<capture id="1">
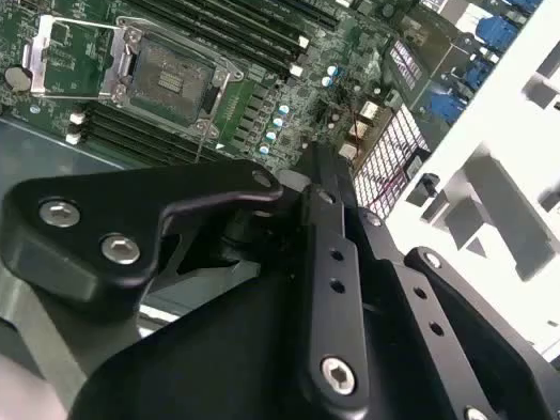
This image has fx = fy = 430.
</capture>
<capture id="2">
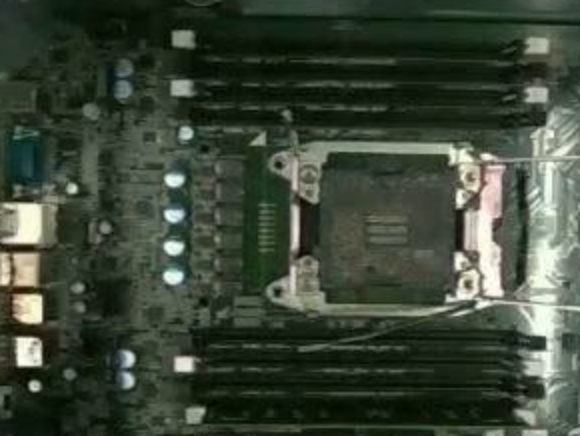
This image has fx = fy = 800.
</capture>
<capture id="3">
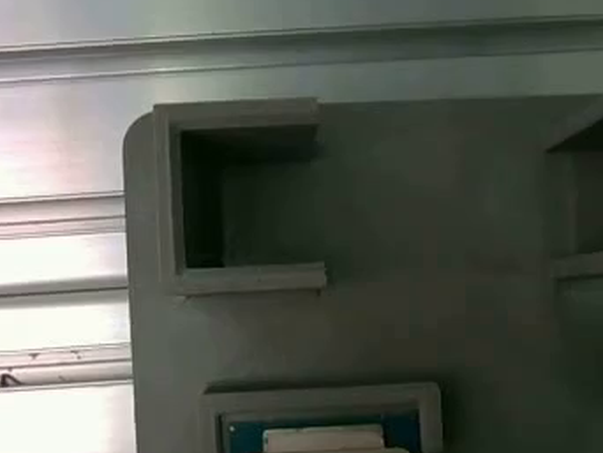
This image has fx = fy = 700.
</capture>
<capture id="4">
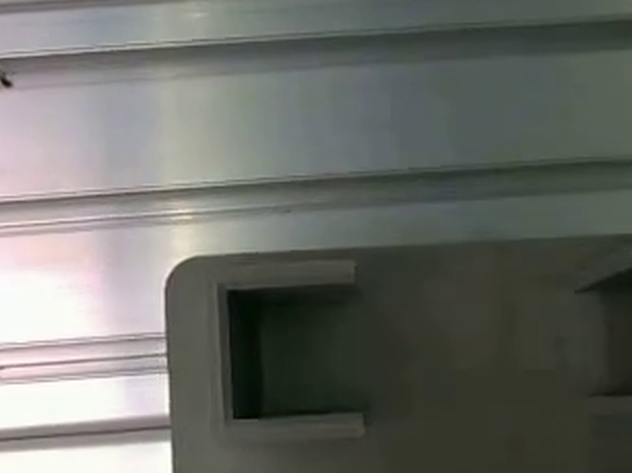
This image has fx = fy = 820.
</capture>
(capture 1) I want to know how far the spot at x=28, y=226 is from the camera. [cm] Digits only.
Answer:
6.9
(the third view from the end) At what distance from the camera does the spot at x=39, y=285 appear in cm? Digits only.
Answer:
31.9
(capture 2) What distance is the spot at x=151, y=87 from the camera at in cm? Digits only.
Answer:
34.6
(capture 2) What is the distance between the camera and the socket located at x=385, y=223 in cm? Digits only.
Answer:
34.7
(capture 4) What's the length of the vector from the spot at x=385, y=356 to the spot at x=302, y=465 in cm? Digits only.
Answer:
3.6
